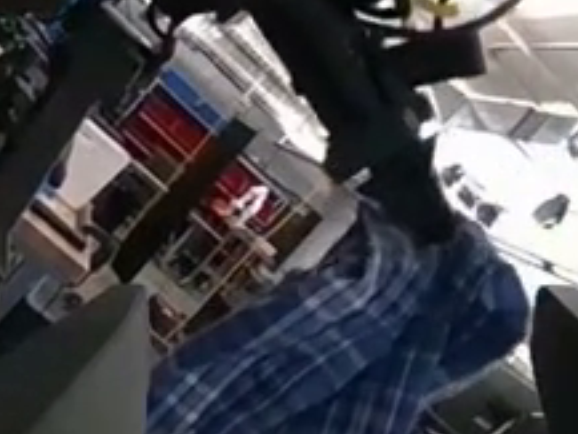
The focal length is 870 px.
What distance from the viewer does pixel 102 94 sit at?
76.3 centimetres

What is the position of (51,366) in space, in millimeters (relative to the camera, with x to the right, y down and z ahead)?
(-22, 14, 80)

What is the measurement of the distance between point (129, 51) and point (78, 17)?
0.177 feet

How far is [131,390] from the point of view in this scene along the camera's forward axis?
99mm

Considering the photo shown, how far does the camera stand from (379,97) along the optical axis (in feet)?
1.76

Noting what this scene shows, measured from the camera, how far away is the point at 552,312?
101 millimetres

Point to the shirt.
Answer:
(307,387)

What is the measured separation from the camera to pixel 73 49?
0.75 m

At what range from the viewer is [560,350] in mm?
97

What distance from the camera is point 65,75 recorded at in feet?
2.45

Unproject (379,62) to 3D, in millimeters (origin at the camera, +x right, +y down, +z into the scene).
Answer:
(56, -97, 540)

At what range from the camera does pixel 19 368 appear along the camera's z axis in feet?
0.26
